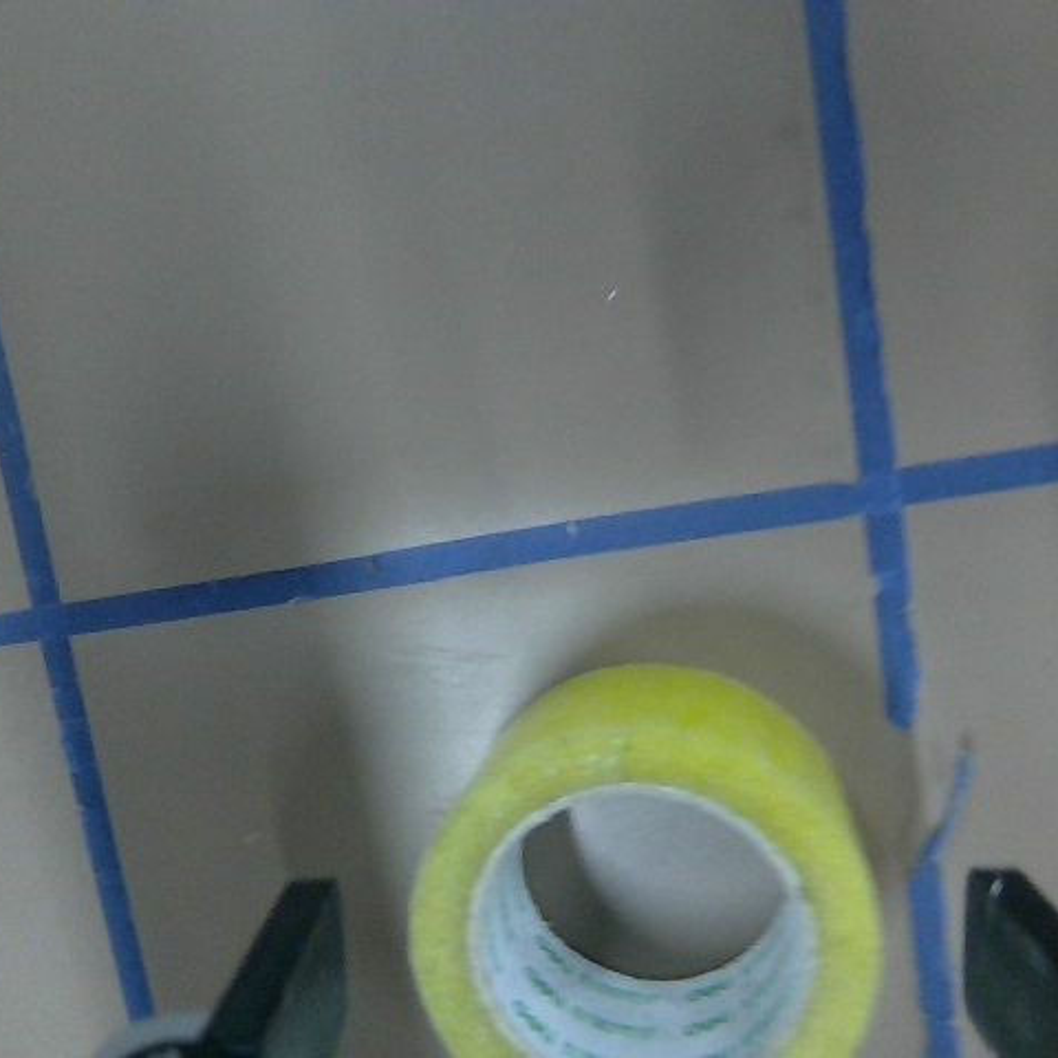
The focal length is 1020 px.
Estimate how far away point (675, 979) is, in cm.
29.8
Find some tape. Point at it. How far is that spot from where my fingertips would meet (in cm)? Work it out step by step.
Where the fingertips would meet: pixel (647, 901), depth ~ 16.0 cm
Tape: pixel (686, 737), depth ~ 23.6 cm
Forward = object depth - fingertip depth = 23.6 - 16.0 = 7.6 cm
Right of the fingertips ~ 1.5 cm
Down from the fingertips ~ -1.1 cm
Straight-line distance = sqrt(forward**2 + right**2 + down**2) = sqrt(7.6**2 + 1.5**2 + (-1.1)**2) = 7.8 cm
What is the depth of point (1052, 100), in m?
0.241
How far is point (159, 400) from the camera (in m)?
0.287
